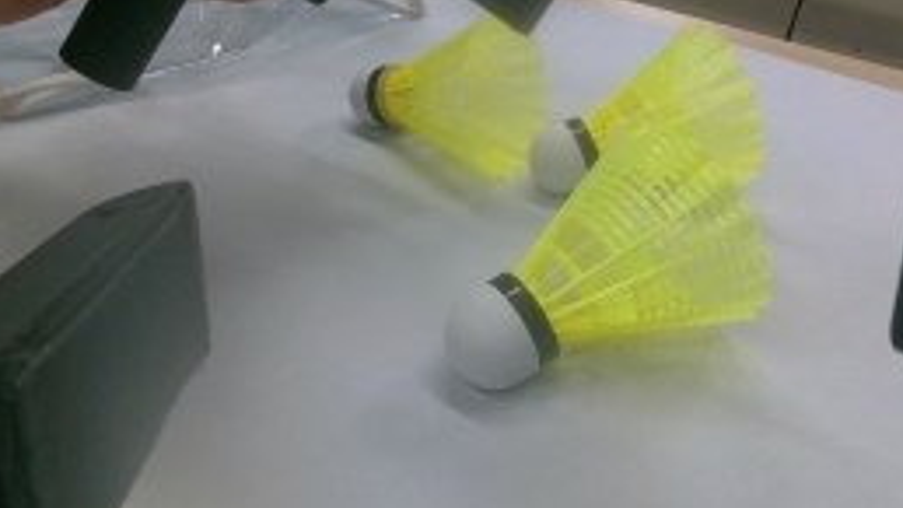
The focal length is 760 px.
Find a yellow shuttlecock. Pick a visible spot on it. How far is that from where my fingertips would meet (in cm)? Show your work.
Where the fingertips would meet: pixel (542, 204), depth ≈ 11.2 cm
Yellow shuttlecock: pixel (649, 261), depth ≈ 19.6 cm
Ahead = object depth − fingertip depth = 19.6 − 11.2 = 8.4 cm
Right of the fingertips ≈ 3.4 cm
Down from the fingertips ≈ 2.0 cm
Straight-line distance = √(ahead² + right² + down²) = √(8.4² + 3.4² + 2.0²) = 9.3 cm
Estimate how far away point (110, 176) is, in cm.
28.6
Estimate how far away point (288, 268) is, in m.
0.243
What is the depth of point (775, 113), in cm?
37.3
